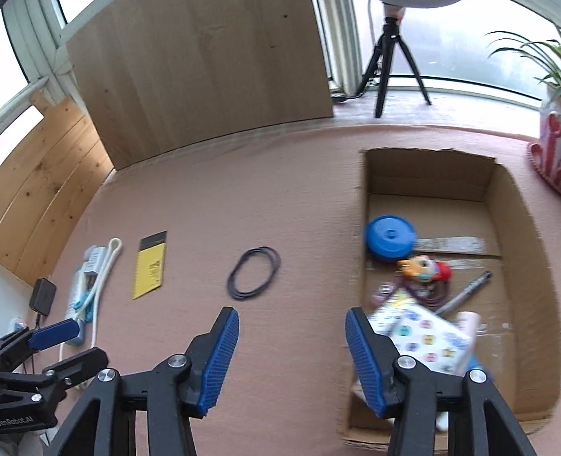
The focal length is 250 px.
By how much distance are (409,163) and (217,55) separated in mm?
363

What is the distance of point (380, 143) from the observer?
0.323 m

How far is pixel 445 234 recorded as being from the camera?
207 mm

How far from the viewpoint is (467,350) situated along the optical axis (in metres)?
0.112

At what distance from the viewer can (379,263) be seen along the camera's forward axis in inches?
8.23

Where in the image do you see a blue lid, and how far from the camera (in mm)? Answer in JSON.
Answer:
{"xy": [391, 237], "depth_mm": 201}

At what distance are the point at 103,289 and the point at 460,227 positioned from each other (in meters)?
0.451

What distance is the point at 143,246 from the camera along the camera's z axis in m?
0.315

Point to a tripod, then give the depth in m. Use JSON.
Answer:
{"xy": [388, 41], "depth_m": 0.301}

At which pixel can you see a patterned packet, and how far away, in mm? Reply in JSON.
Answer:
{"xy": [425, 334], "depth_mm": 128}

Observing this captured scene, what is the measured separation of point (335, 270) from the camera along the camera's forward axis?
0.223 m

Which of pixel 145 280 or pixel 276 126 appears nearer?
pixel 145 280

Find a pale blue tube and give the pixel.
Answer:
(76, 295)

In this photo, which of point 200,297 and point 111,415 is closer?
point 111,415

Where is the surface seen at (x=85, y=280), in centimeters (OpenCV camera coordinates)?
(-29.7, 7.3, 29.2)

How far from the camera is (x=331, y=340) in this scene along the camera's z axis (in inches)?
7.22

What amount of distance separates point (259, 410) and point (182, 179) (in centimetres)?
35.5

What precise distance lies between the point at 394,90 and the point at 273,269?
46.8cm

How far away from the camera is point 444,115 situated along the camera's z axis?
13.91 inches

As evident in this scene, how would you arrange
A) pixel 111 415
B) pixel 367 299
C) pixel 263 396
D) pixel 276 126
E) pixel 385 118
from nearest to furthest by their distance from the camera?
pixel 111 415, pixel 263 396, pixel 367 299, pixel 385 118, pixel 276 126

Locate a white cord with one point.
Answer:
[102, 275]

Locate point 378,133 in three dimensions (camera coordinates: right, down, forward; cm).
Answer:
(14.6, -14.5, 34.1)

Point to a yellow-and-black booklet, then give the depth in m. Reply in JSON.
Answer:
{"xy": [150, 266], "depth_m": 0.287}
